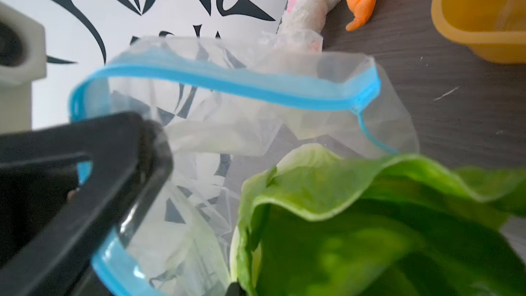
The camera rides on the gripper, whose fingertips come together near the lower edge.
Q1. Would the gripper have to move left or right to meet the yellow tray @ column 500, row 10? Answer in JSON.
A1. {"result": "right"}

Q2. How far vertically does the yellow tray sit from the gripper's forward line, in the gripper's own frame, in inches? Roughly is fine. Answer in JSON. Count down as positive.
A2. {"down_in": -4}

Q3. How much approach distance remains between the fingertips and the yellow tray, in inches? Roughly is fine. Answer in JSON.
A3. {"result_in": 8}

